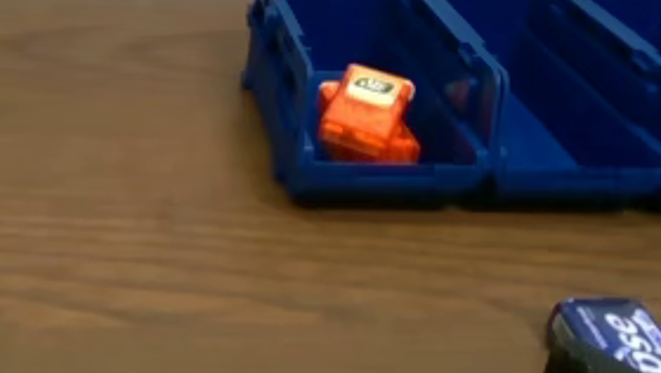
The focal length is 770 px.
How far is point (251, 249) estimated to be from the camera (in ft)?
1.238

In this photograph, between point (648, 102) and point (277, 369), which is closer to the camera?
point (277, 369)

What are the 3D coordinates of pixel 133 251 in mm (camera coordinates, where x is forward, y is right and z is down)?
(357, -93, 31)

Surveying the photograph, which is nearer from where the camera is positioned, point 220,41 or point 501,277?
point 501,277

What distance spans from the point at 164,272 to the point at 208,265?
0.022 m

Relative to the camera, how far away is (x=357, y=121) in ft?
1.343

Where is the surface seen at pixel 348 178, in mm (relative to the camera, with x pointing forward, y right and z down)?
(391, 7, -5)

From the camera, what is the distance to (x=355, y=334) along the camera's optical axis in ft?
1.143

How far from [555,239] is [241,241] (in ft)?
0.543

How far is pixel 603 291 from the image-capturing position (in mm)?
409

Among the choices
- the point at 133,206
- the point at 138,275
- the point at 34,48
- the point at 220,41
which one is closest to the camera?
the point at 138,275

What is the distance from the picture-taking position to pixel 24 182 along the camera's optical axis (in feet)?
1.242

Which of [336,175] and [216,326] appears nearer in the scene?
[216,326]

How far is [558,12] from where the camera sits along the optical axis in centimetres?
51.4

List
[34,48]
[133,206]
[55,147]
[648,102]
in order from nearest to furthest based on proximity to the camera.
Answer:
[133,206]
[55,147]
[648,102]
[34,48]

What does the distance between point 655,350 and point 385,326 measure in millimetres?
103

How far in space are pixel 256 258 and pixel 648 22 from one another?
1.162 ft

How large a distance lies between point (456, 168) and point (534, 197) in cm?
5.7

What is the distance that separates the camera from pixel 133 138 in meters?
0.431

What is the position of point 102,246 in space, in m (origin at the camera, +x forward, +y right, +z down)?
(0.355, -0.108, 0.029)

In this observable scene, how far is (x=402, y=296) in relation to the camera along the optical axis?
0.375m

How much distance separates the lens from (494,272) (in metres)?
0.403

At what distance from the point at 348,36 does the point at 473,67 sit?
0.134 metres
